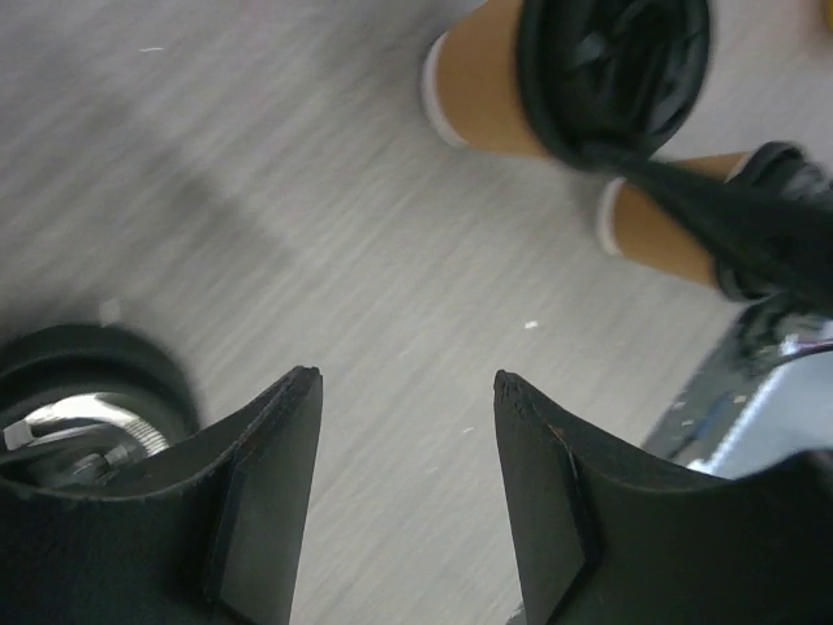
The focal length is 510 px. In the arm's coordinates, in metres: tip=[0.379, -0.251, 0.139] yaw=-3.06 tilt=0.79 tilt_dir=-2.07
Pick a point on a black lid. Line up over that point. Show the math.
Black lid: pixel (612, 70)
Where the gripper would land: (288, 300)
Offset right in the image ~ 0.089 m
Offset up in the image ~ 0.095 m
Image right, in the arm's axes = (cos(yaw), sin(yaw)) = (cos(-3.06), sin(-3.06)) = (-0.997, -0.082)
Image up, in the arm's axes = (-sin(yaw), cos(yaw)) = (0.082, -0.997)
Move = offset right * image right + offset up * image up = 0.089 * (-0.997, -0.082) + 0.095 * (0.082, -0.997) = (-0.081, -0.102) m
Target = tip + move = (0.379, -0.251) + (-0.081, -0.102) = (0.298, -0.353) m
Length of the move = sqrt((-0.081)**2 + (-0.102)**2) = 0.130 m
Lined up already (within 0.02 m)? 0.130 >= 0.02, so no
